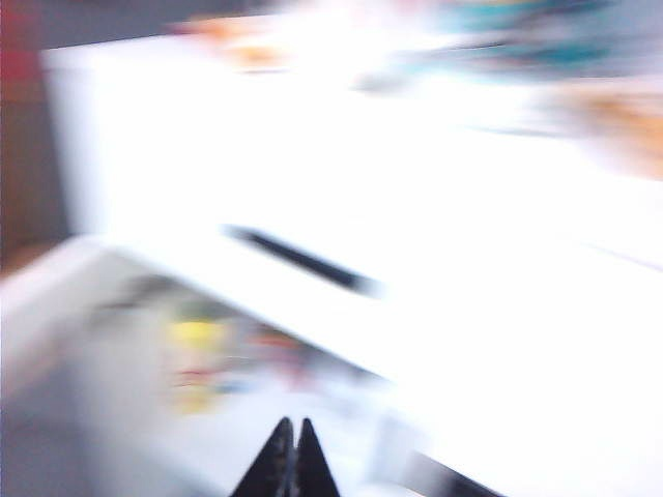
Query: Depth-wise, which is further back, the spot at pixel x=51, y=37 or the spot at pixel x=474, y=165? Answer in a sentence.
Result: I'd go with the spot at pixel x=51, y=37.
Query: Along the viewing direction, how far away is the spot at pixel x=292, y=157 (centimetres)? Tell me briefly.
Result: Around 36.5 centimetres.
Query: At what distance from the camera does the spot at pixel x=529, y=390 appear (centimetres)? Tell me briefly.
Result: Approximately 34.9 centimetres.
